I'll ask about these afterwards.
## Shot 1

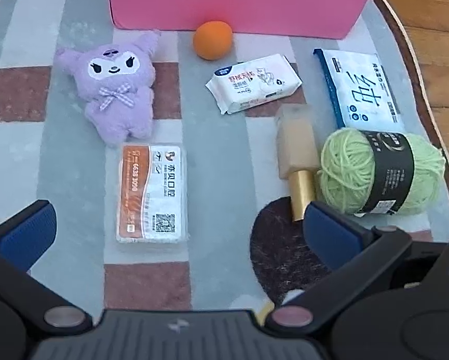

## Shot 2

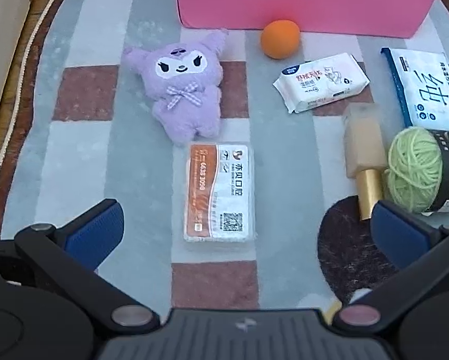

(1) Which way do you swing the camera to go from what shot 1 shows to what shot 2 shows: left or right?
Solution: left
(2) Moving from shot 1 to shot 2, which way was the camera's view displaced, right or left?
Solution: left
